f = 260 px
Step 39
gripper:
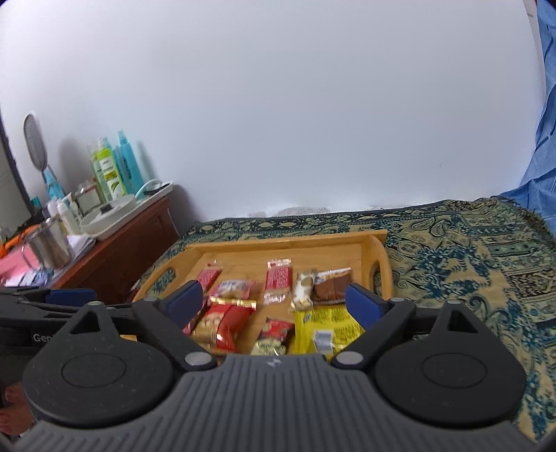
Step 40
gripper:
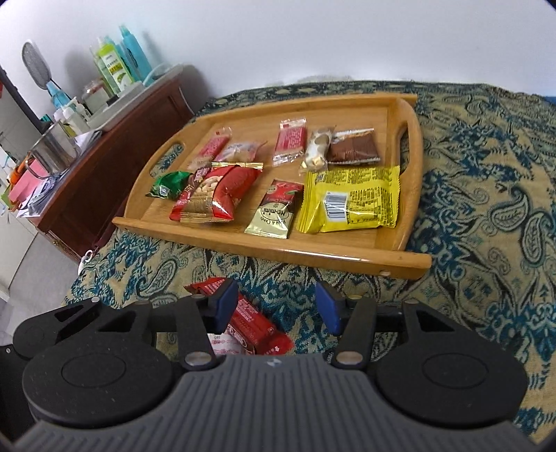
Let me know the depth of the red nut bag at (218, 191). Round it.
~24 centimetres.
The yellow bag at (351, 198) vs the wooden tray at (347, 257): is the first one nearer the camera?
No.
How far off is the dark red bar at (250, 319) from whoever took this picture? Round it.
~18 centimetres.
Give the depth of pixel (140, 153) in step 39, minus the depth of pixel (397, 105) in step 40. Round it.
43 centimetres.
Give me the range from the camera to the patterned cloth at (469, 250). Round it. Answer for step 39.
~32 centimetres.
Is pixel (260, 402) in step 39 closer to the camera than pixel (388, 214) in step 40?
Yes.
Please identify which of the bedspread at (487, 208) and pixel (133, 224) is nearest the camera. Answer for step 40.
The bedspread at (487, 208).
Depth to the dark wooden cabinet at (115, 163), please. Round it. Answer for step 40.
~44 centimetres.
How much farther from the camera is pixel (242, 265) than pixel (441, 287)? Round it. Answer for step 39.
~16 centimetres.
